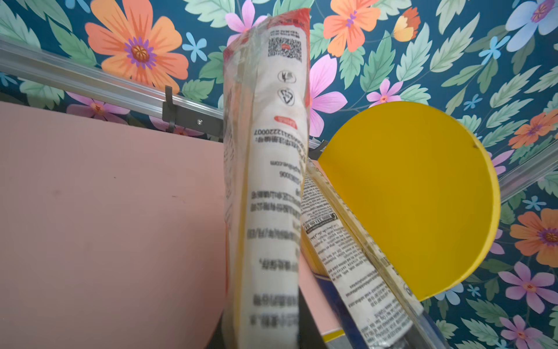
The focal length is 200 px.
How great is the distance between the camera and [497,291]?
19.67 inches

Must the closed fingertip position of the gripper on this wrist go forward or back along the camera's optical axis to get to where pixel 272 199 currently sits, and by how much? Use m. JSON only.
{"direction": "back", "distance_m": 0.027}

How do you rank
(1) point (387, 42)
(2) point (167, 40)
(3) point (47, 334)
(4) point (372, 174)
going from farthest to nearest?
(1) point (387, 42) → (2) point (167, 40) → (4) point (372, 174) → (3) point (47, 334)

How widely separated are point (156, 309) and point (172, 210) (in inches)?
2.62

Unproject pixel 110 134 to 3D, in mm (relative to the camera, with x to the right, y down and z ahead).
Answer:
(-151, -38, 187)

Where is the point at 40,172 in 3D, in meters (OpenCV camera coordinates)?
(-0.162, -0.003, 0.139)

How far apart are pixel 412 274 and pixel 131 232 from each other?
238 millimetres

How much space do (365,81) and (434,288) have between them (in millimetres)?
276

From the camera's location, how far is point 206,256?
14.5 cm

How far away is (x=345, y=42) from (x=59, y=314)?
36.8 centimetres

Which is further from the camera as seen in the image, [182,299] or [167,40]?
[167,40]

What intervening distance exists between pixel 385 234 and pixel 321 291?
9.9cm

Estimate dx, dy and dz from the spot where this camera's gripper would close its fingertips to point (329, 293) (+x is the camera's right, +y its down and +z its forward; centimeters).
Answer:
(4.9, 3.5, 5.8)

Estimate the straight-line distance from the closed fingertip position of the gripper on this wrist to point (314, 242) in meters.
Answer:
0.082

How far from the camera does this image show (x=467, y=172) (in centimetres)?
15.2

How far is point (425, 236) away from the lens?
6.83 inches

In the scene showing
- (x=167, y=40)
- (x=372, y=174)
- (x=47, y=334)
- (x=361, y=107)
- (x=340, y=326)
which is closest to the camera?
(x=47, y=334)

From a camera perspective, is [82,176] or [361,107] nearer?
[82,176]

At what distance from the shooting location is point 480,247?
0.468 ft

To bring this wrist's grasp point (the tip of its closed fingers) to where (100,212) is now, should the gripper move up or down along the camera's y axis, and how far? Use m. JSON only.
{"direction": "up", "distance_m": 0.028}

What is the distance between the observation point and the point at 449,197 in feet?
0.529

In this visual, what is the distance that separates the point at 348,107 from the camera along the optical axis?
34.1 centimetres

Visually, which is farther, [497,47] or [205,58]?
[497,47]

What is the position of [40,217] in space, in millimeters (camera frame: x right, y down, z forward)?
(-142, 23, 121)

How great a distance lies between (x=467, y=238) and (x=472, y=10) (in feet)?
0.989

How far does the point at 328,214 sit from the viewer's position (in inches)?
7.08

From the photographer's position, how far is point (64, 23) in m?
0.235
